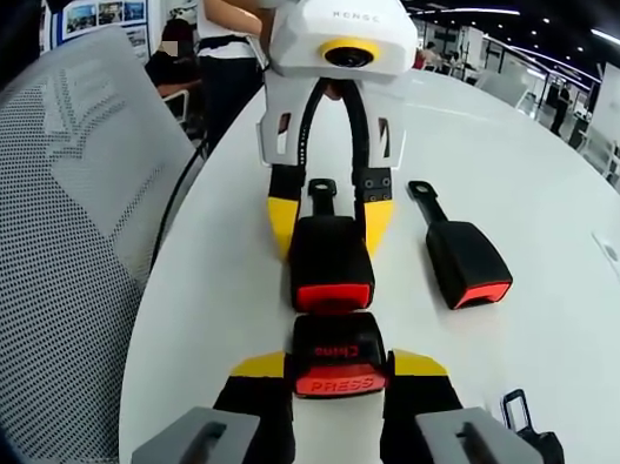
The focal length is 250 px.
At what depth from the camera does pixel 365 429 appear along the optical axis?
0.101 metres

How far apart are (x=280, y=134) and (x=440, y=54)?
4.917m

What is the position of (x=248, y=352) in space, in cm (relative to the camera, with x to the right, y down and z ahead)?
(-3.9, 7.3, 13.7)

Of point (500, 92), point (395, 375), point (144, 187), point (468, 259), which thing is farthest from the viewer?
point (500, 92)

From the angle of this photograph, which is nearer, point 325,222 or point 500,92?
point 325,222

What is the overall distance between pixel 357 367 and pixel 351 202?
0.539 ft

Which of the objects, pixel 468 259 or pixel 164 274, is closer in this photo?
pixel 468 259

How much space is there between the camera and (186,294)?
16.8 cm

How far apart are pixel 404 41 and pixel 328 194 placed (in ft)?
0.546

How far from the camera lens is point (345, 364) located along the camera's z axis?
10.6 cm

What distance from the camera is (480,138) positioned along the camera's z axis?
410 mm

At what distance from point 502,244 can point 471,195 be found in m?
0.082

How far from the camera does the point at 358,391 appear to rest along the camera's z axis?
10.5 centimetres

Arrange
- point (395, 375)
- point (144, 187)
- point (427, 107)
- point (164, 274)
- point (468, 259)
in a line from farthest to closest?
1. point (427, 107)
2. point (144, 187)
3. point (164, 274)
4. point (468, 259)
5. point (395, 375)

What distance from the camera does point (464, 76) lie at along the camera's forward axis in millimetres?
3001

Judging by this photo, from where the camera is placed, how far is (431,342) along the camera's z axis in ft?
0.446

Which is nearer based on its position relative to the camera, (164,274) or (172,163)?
(164,274)

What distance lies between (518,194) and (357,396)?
0.347m

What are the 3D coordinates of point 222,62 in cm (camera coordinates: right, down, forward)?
(-36.5, -69.5, 80.7)

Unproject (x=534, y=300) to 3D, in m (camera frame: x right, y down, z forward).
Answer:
(0.197, 0.056, 0.148)

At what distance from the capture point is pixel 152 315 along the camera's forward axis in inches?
6.03

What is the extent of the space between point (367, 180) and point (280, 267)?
3.50 inches

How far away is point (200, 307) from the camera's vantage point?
16.0 centimetres
